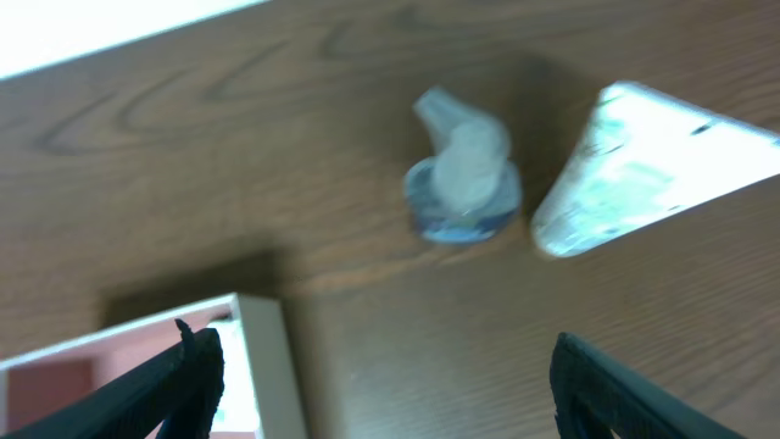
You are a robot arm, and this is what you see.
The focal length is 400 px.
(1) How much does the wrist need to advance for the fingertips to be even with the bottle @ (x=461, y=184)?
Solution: Roughly 5.5 inches.
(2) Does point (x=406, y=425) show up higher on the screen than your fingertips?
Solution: Nope.
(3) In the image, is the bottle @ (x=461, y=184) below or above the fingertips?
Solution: Above.
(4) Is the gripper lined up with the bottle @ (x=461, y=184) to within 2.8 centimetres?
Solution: Nope
